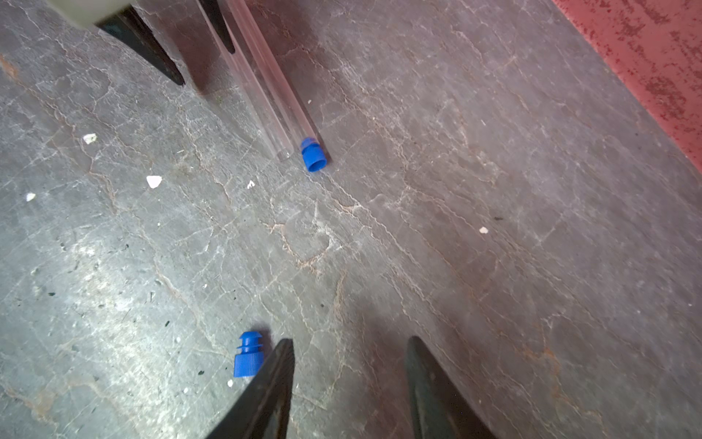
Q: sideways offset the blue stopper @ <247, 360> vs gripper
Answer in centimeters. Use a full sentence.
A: Lining my fingers up with the blue stopper @ <247, 360> takes a sideways move of 5.5 centimeters to the left.
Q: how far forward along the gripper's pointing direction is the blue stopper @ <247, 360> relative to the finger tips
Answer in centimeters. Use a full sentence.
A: The axial distance from the jaws to the blue stopper @ <247, 360> is 2.3 centimeters.
